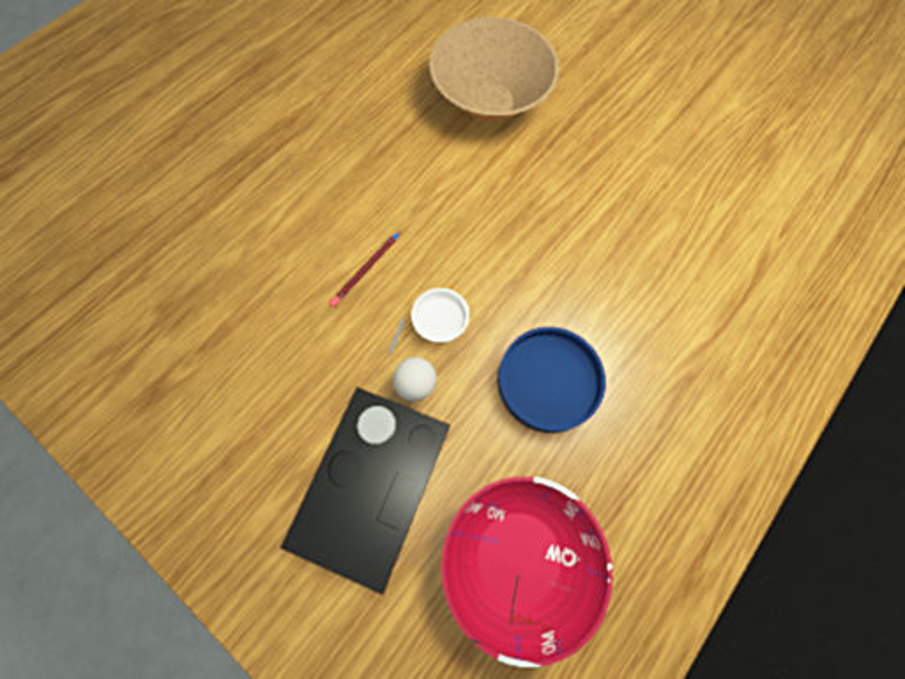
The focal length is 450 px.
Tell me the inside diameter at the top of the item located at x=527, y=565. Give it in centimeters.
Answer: 13
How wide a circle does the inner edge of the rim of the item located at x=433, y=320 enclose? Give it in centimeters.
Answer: 5
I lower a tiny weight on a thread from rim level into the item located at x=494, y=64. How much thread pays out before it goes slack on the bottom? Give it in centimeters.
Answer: 5
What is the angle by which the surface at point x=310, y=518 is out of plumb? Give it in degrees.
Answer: 90
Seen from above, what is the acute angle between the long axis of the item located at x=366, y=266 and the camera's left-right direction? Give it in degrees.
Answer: 52
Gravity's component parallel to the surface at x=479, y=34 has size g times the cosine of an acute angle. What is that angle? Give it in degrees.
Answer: 37
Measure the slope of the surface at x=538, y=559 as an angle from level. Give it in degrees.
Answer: 0
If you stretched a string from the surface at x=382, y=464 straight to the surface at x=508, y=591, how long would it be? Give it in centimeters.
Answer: 15
